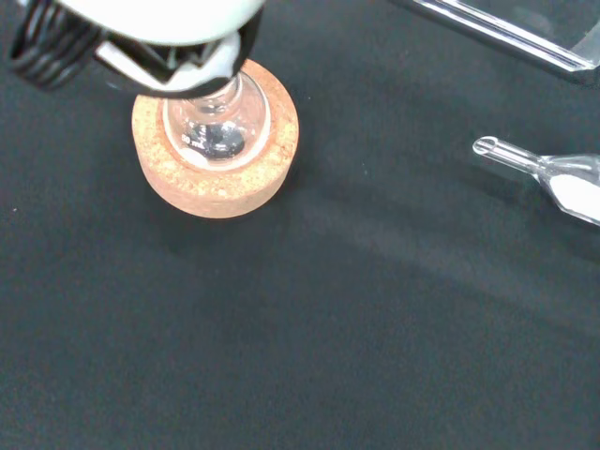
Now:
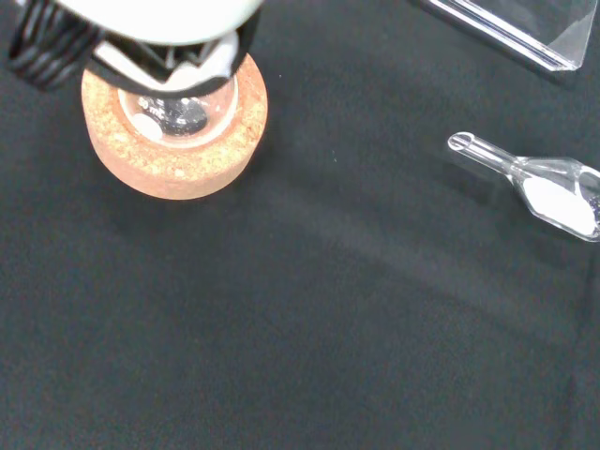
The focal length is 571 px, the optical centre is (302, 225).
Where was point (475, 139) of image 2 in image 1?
[499, 142]
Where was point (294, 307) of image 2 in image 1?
[336, 312]
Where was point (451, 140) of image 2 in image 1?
[476, 145]
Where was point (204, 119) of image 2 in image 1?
[242, 143]
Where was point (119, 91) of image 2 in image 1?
[164, 123]
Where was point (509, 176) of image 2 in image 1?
[535, 175]
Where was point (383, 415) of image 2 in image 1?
[428, 410]
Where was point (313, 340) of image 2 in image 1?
[355, 342]
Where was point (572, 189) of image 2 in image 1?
[597, 183]
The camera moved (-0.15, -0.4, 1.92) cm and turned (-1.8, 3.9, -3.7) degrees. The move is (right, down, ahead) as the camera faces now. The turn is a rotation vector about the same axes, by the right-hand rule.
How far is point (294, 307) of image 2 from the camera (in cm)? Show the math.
In image 1: (336, 312)
Lens distortion: small
Corrected for the turn = (336, 312) rotated by (1.8, -3.9, 3.7) degrees = (292, 294)
Shift in y = 294 − 307 = -13 px
Pixels from centre = 294 − 225 = 69 px
Depth = (focal length × move down − pixels from centre × move ahead) / shift = (571 × (-0.4) − 69 × 1.92) / (-13) = (-228.4 − 132.48) / (-13) = -360.88 / (-13) = 27.8 cm
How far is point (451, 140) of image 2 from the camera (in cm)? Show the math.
In image 1: (476, 145)
Lens distortion: small
Corrected for the turn = (476, 145) rotated by (1.8, -3.9, 3.7) degrees = (440, 138)
Shift in x = 440 − 451 = -11 px
Pixels from centre = 440 − 302 = 138 px
Depth = (focal length × move right − pixels from centre × move ahead) / shift = (571 × (-0.15) − 138 × 1.92) / (-11) = (-85.65 − 264.96) / (-11) = -350.61 / (-11) = 31.9 cm
